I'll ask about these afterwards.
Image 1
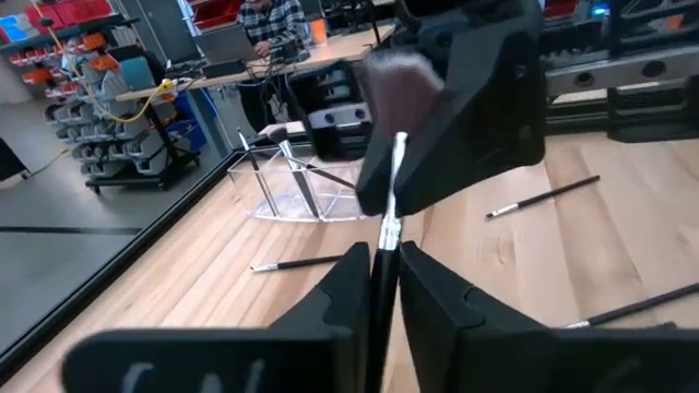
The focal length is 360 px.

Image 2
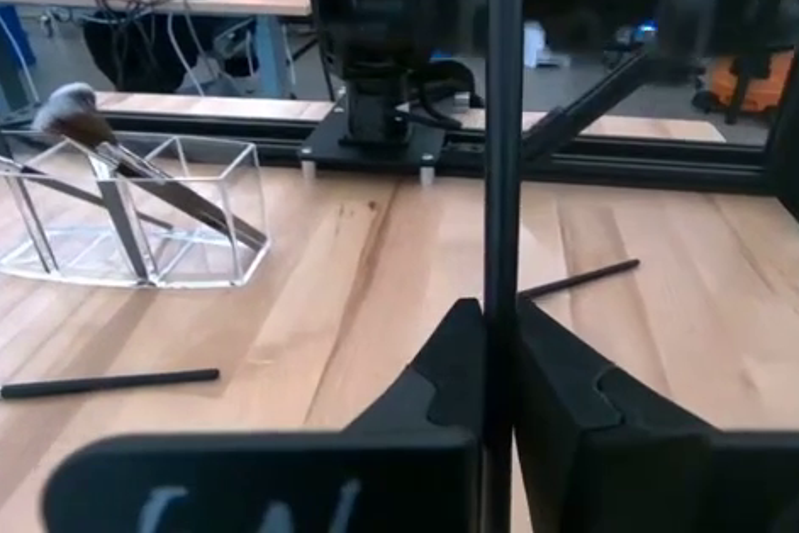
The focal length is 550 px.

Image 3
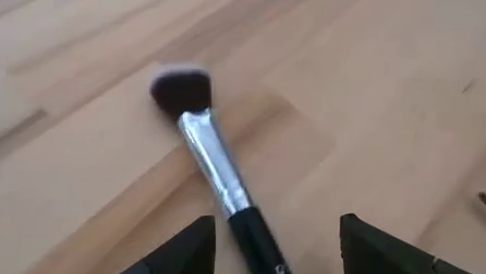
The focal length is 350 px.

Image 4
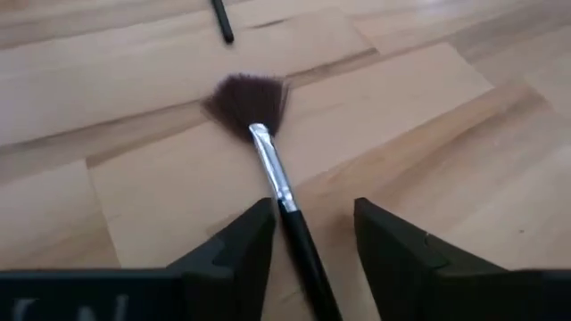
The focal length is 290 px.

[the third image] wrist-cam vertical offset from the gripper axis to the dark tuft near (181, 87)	3.8 centimetres up
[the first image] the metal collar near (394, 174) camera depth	11.3 centimetres
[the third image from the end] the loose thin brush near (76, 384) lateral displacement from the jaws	20.1 centimetres left
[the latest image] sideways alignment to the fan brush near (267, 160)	1.8 centimetres left
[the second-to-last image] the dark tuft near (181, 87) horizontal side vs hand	Left
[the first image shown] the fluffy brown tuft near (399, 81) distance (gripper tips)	7.0 centimetres
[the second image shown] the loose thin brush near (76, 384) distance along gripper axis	14.0 centimetres
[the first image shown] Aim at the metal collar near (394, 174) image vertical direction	Up
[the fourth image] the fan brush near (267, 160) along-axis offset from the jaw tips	1.1 centimetres
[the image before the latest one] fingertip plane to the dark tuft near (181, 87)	5.3 centimetres
